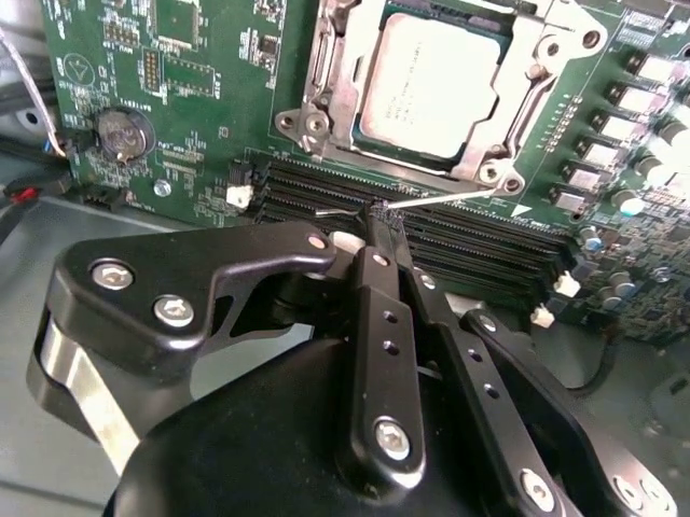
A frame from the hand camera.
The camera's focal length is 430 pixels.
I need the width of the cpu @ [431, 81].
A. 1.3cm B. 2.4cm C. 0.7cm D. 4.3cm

D.

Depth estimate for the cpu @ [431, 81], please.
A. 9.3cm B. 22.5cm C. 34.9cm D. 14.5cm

D.

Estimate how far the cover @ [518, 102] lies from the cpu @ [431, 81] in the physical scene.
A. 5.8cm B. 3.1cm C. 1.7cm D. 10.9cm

B.

